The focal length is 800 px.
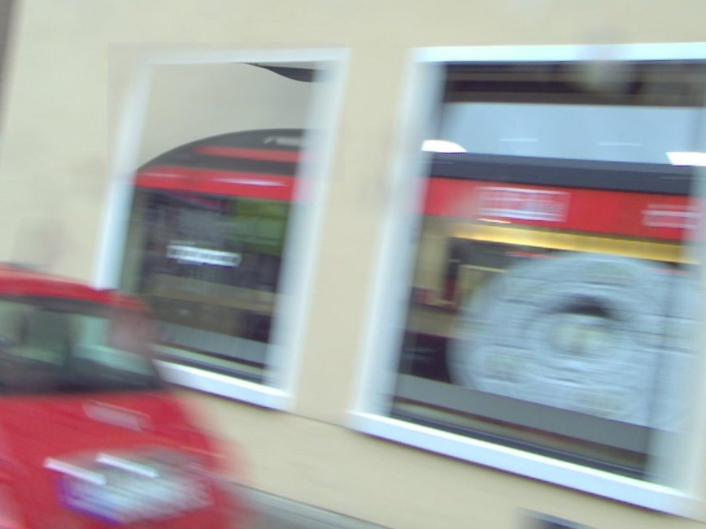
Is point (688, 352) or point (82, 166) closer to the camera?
point (688, 352)

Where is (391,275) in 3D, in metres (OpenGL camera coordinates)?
(0.27, -0.08, -5.60)

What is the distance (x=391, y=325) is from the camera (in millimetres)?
5560

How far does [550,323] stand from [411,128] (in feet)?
5.29

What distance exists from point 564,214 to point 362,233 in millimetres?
1409

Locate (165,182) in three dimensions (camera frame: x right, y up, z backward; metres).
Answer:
(-1.59, 0.66, -6.76)

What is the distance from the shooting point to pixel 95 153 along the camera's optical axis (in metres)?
7.13

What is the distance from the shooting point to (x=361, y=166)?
18.9 ft

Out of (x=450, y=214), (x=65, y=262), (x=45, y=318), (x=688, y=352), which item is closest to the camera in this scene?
(x=45, y=318)

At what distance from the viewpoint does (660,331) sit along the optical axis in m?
4.81

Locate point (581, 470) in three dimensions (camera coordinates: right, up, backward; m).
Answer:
(1.36, -1.19, -4.80)

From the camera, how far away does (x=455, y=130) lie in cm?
871

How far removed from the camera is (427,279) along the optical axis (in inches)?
630

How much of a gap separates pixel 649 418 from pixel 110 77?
5205 millimetres

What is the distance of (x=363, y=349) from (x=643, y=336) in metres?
1.84

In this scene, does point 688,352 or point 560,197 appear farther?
point 560,197

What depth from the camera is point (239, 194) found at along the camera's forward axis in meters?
6.35

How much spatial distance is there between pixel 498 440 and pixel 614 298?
1118 mm

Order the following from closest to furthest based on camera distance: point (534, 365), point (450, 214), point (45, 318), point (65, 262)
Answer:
point (45, 318) < point (534, 365) < point (450, 214) < point (65, 262)

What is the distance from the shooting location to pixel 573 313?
16.4 feet

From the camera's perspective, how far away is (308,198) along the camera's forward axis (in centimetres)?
598

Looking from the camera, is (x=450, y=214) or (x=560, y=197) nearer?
(x=560, y=197)

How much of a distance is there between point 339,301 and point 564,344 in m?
1.61
